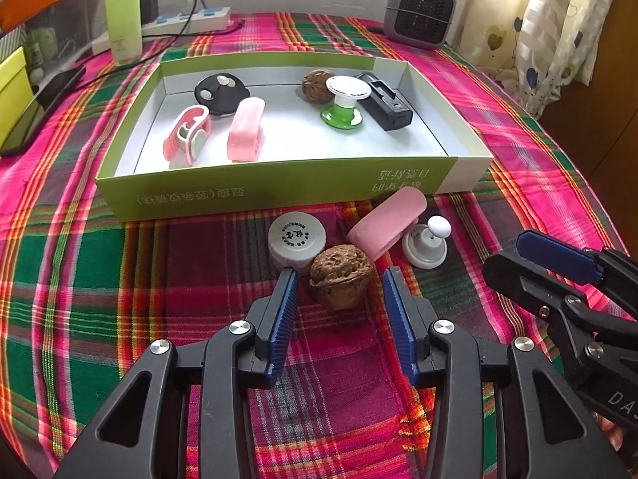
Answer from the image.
Q1. Ignoring the half of the frame that the grey heater is missing from, which half remains to look at, right or left?
(A) right
(B) left
A1. (A)

Q2. If you swept your eyes up from the bottom edge of the picture, which of the walnut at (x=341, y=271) or the grey heater would you come to first?
(A) the walnut
(B) the grey heater
A2. (A)

Q3. Compared with the walnut, does the grey heater have more room between it and the photo's top edge?
(A) yes
(B) no
A3. (B)

Q4. With two side-by-side cameras at this spot, which would have the smaller pixel offset between views: the grey heater or the walnut?
(A) the walnut
(B) the grey heater
A4. (B)

